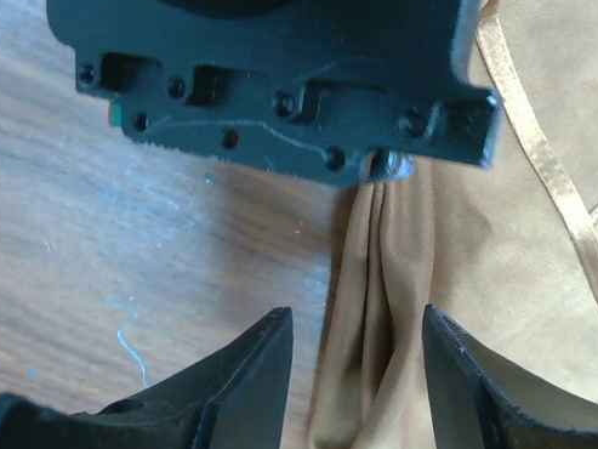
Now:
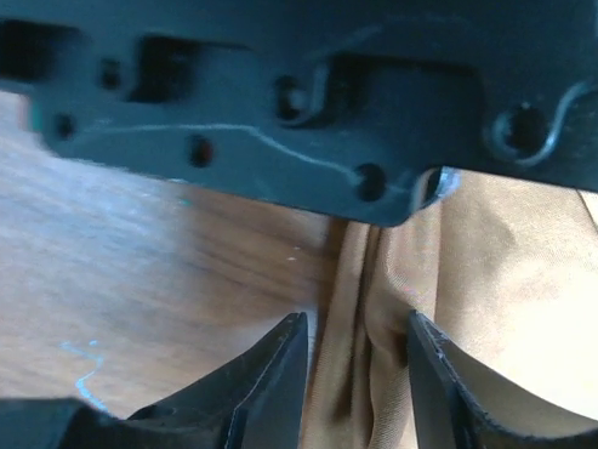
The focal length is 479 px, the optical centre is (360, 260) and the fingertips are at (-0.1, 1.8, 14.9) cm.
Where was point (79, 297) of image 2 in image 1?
[122, 258]
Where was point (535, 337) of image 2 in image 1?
[517, 318]
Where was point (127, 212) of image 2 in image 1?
[164, 188]
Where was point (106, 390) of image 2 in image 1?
[140, 341]
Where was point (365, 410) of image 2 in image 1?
[373, 371]
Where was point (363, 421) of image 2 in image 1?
[371, 381]
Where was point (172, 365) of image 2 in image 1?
[195, 322]
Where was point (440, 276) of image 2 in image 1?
[435, 260]
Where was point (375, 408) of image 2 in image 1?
[382, 369]
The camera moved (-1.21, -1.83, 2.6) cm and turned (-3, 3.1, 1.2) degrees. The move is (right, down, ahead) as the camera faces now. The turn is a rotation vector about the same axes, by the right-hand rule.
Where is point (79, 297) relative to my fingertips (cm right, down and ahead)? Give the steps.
In image 1: (122, 258)
Lens distortion: small
Corrected for the turn = (122, 258) rotated by (3, -3.1, -1.2) degrees = (88, 238)
Disparity in y = 238 − 297 = -59 px
Pixels from centre = 238 − 260 = -22 px
Depth = (focal length × move down − pixels from centre × move ahead) / disparity = (479 × (-1.83) − (-22) × 2.6) / (-59) = (-876.57 − (-57.2)) / (-59) = -819.37 / (-59) = 13.9 cm
Right of the camera = (x − centre x) × depth / focal length = (79 − 360) × 13.9 / 479 = -8.2 cm
Down from the camera = (y − centre y) × depth / focal length = (297 − 260) × 13.9 / 479 = 1.1 cm
From the fingertips = (right, down, depth) − fingertips = (-8.2, 1.1, 13.9) − (-0.1, 1.8, 14.9) = (-8.1, -0.7, -1.0) cm
Would the fingertips close on that exact spot? no
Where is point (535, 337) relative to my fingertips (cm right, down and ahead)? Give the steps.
In image 1: (517, 318)
Lens distortion: small
Corrected for the turn = (517, 318) rotated by (3, -3.1, -1.2) degrees = (489, 289)
Disparity in y = 289 − 337 = -48 px
Pixels from centre = 289 − 260 = 29 px
Depth = (focal length × move down − pixels from centre × move ahead) / disparity = (479 × (-1.83) − 29 × 2.6) / (-48) = (-876.57 − 75.4) / (-48) = -951.97 / (-48) = 19.8 cm
Right of the camera = (x − centre x) × depth / focal length = (535 − 360) × 19.8 / 479 = 7.2 cm
Down from the camera = (y − centre y) × depth / focal length = (337 − 260) × 19.8 / 479 = 3.2 cm
From the fingertips = (right, down, depth) − fingertips = (7.2, 3.2, 19.8) − (-0.1, 1.8, 14.9) = (7.3, 1.4, 4.9) cm
Would the fingertips close on that exact spot? no
